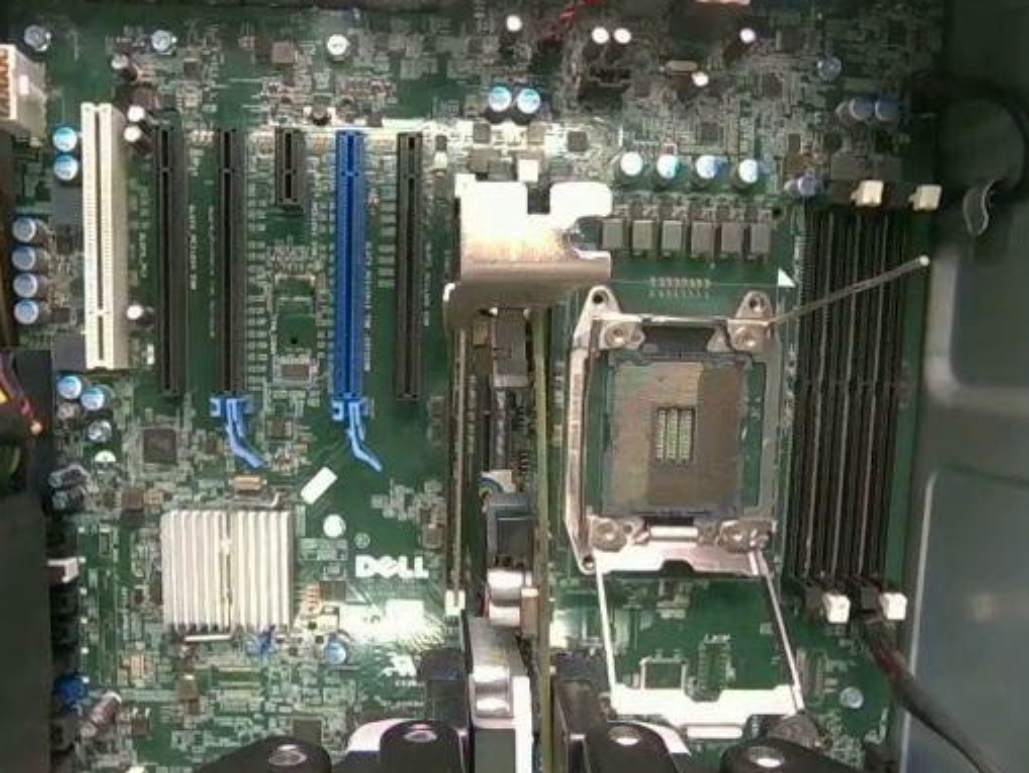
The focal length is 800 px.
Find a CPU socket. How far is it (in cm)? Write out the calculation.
Location: (670, 397)
Opposite edges: (668, 563), (675, 316)
Apparent span = sqrt((675 - 668)^2 + (563 - 316)^2) = 247 px
Physical span: about 8.6 cm
Distance from the camera = focal length * physical span / apparent span = 800 * 8.6 / 247 = 27.9 cm
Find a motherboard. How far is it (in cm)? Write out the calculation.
Location: (409, 302)
Opposite edges: (56, 407), (916, 359)
Apparent span = sqrt((916 - 56)^2 + (407 - 359)^2) = 861 px
Physical span: about 30.3 cm
Distance from the camera = focal length * physical span / apparent span = 800 * 30.3 / 861 = 28.2 cm
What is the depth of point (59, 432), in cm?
27.5
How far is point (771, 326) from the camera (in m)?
0.279
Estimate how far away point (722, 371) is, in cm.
28.2
